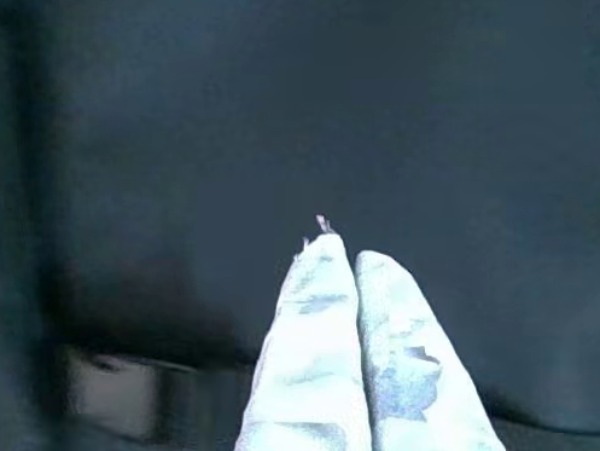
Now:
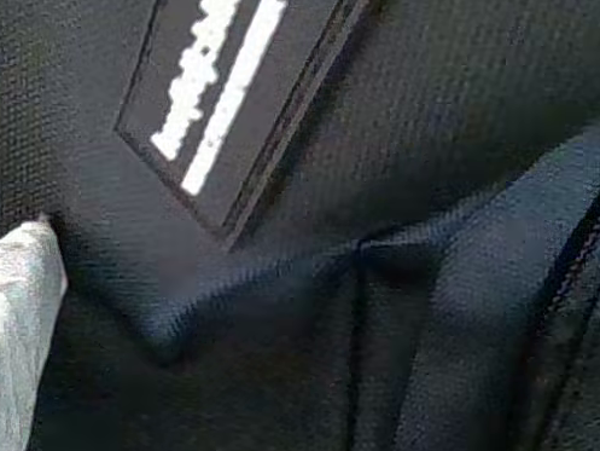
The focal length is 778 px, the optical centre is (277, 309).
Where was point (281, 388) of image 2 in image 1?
out of view
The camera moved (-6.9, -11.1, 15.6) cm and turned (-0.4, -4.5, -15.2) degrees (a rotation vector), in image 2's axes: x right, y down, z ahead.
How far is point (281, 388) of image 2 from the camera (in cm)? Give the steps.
Match in image 1: out of view, so can't triangulate
Estimated depth ~ 11.5 cm
